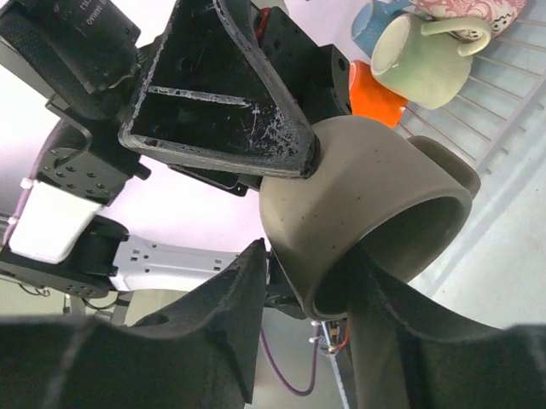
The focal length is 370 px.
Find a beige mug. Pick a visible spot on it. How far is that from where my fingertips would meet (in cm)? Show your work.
Where the fingertips would meet: at (304, 246), depth: about 14.9 cm
Beige mug: at (421, 60), depth: about 40.8 cm
Forward = object depth - fingertip depth = 40.8 - 14.9 = 25.9 cm
Right of the fingertips: about 12.8 cm
Down from the fingertips: about -17.8 cm
Total distance = sqrt(forward^2 + right^2 + down^2) = sqrt(25.9^2 + 12.8^2 + (-17.8)^2) = 33.9 cm
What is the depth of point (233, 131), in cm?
13.0
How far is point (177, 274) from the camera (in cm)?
46.3
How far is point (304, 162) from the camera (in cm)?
10.9
